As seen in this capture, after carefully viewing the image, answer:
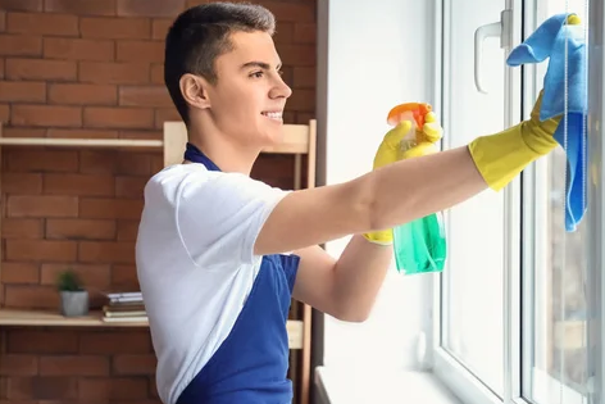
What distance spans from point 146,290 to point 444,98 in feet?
4.12

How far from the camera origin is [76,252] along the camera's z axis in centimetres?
317

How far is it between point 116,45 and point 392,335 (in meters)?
1.42

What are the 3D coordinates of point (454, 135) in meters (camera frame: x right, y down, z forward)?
(0.39, -0.17, 2.34)

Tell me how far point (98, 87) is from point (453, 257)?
1457 mm

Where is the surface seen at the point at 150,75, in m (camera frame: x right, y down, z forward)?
(-0.52, -0.44, 3.17)

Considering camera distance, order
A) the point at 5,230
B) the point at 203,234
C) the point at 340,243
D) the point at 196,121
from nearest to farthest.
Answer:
the point at 203,234 < the point at 196,121 < the point at 340,243 < the point at 5,230

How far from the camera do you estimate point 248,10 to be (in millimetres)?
1507

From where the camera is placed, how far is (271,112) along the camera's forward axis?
1485 mm

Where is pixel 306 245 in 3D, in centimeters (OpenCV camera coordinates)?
(1, 6, 118)

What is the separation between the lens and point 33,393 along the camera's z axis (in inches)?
125

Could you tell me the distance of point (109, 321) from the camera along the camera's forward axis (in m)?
2.82

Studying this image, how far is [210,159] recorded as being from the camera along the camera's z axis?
1.48m

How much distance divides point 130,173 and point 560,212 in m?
1.84

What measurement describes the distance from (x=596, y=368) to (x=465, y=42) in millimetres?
1282

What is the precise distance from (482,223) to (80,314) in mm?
1392

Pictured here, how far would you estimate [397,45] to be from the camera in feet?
8.25

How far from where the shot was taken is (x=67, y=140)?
284 centimetres

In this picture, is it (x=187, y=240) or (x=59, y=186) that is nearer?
(x=187, y=240)

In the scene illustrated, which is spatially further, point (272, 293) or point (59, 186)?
point (59, 186)

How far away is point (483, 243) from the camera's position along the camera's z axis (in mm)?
2198

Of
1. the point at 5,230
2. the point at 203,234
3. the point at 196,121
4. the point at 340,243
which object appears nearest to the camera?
the point at 203,234

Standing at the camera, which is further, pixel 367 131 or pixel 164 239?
pixel 367 131
